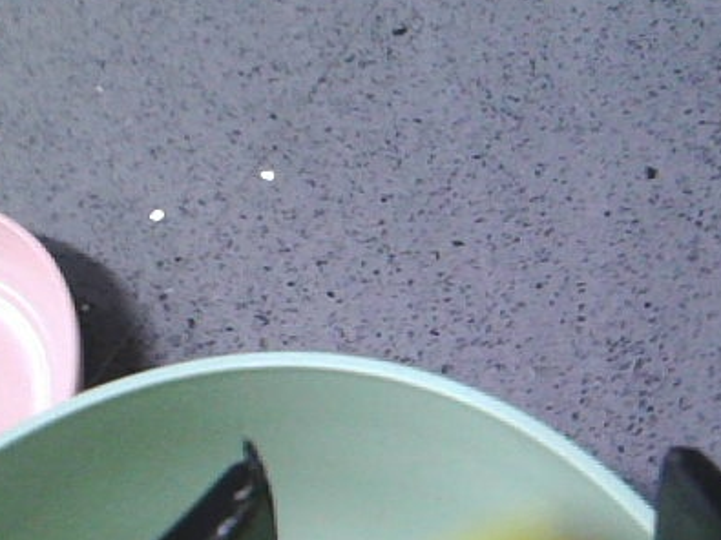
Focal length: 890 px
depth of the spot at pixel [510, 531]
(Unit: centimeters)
17.8

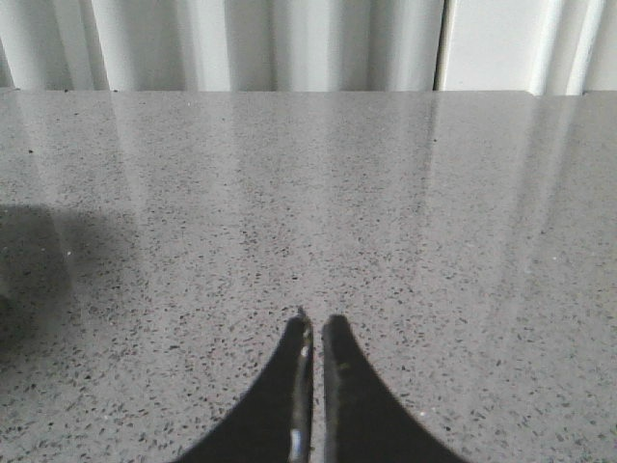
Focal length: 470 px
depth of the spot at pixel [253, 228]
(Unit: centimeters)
30.8

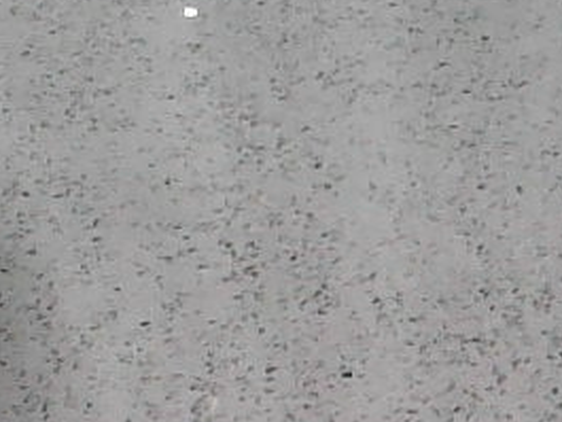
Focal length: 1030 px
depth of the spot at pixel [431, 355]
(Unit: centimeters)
27.1

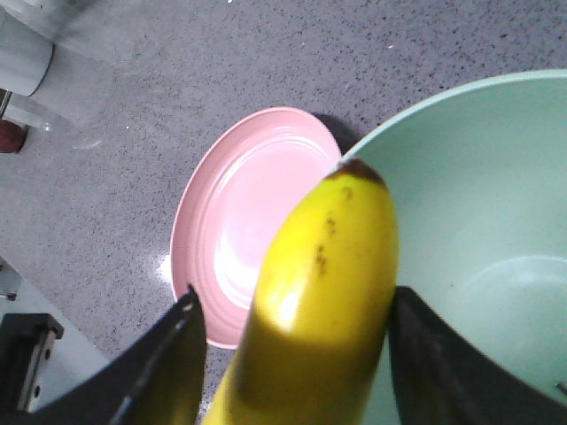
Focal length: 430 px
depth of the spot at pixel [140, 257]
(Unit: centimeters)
49.3

